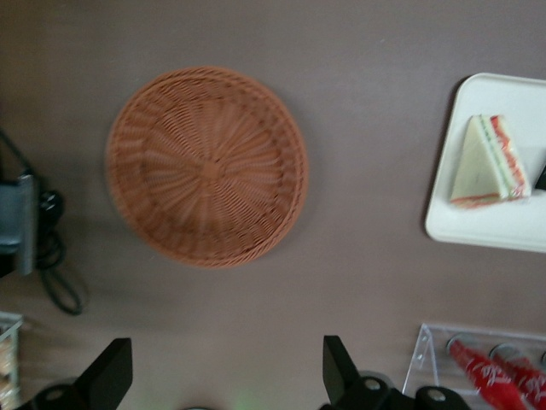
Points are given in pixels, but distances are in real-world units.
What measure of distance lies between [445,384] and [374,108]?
0.550 m

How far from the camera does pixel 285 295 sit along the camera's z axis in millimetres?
596

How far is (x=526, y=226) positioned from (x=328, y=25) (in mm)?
465

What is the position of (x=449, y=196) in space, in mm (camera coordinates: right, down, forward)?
(287, -22, 544)

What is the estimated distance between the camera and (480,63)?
0.491 metres

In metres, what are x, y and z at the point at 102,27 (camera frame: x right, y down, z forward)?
(-0.252, -0.265, 0.480)

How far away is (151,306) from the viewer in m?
0.603

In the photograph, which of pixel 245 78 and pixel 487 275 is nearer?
pixel 245 78

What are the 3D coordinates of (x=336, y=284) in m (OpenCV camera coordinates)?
(0.109, 0.135, 0.590)

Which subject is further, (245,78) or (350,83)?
(350,83)

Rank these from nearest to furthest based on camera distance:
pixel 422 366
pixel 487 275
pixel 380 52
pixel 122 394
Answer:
pixel 122 394, pixel 380 52, pixel 487 275, pixel 422 366

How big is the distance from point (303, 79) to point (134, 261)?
0.417m

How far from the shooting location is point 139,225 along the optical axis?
509 mm

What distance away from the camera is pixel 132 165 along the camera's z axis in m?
0.507

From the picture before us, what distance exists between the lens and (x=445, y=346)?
2.043 feet

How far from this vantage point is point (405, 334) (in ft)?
2.024

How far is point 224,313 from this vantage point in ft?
1.991

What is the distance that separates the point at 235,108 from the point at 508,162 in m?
0.396

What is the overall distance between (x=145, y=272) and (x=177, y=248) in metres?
0.108

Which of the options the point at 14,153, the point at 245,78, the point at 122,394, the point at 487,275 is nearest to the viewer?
the point at 122,394

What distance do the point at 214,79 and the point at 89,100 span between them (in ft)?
0.696

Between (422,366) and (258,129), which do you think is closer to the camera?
(258,129)

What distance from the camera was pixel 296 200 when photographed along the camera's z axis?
489mm
